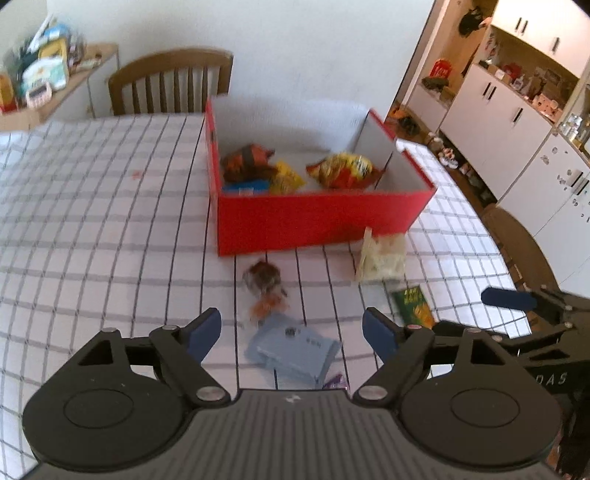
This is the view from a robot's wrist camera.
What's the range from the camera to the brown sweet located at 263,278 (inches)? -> About 11.5 in.
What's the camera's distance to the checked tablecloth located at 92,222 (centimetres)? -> About 31.0 cm.
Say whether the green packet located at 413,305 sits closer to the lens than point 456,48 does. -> Yes.
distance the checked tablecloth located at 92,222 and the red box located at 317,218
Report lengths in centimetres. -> About 30.5 cm.
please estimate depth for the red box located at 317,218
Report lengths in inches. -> About 11.9 in.
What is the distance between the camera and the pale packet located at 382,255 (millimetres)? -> About 320 mm.
